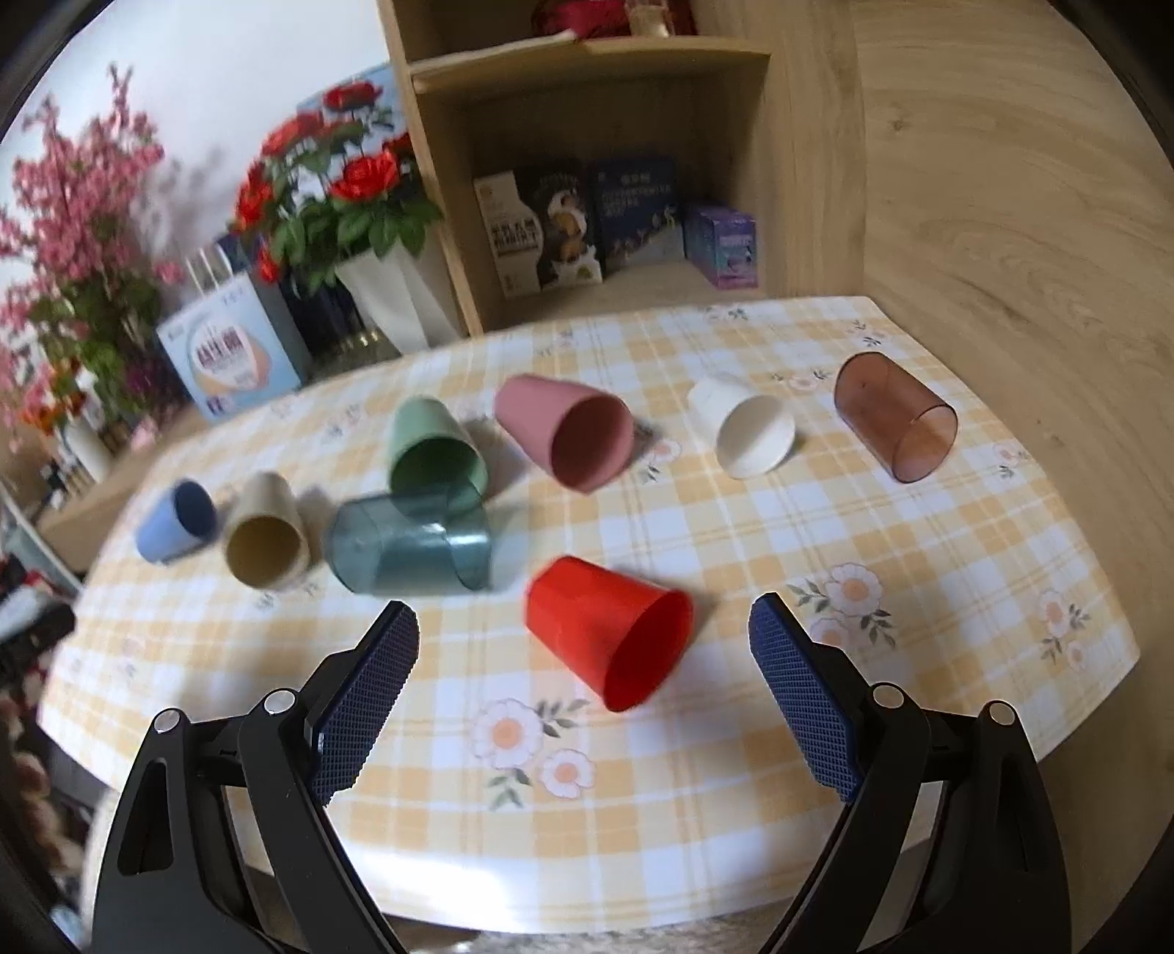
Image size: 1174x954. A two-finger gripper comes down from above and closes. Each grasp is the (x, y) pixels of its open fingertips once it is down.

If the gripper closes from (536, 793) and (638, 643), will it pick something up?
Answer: No

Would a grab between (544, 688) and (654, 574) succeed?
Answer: Yes

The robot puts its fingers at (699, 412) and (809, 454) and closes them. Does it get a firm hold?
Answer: No

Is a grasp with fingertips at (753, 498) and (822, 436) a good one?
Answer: No

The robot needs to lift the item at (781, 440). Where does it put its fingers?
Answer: [[695, 446], [803, 420]]

